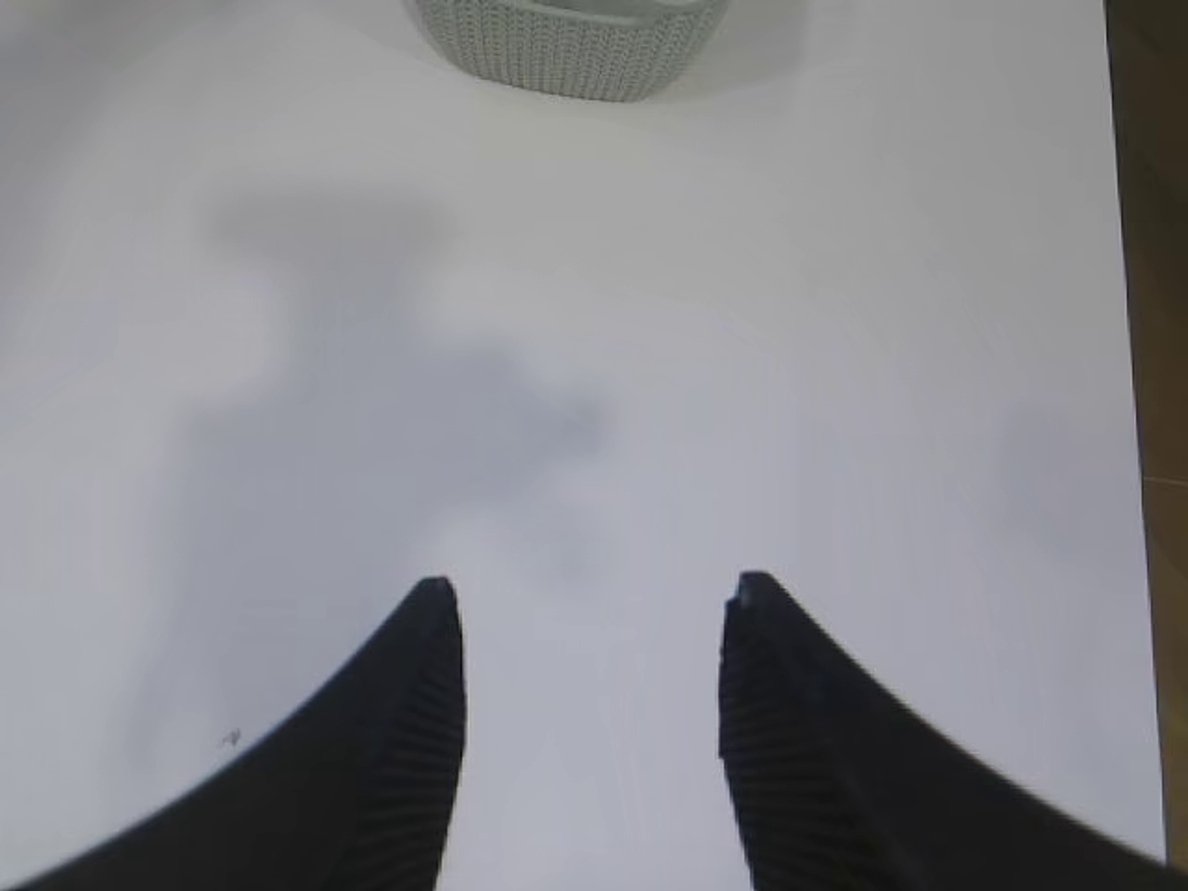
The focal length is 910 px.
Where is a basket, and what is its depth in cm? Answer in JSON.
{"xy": [613, 51], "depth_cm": 39.4}
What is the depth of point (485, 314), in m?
0.415
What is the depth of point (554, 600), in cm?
38.6
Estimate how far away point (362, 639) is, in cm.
37.4
